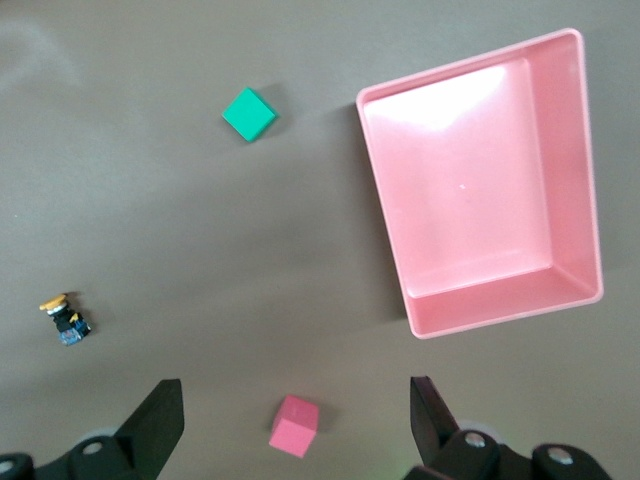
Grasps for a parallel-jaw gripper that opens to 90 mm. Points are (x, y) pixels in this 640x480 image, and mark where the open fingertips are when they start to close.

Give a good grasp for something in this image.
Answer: [[236, 134], [271, 95]]

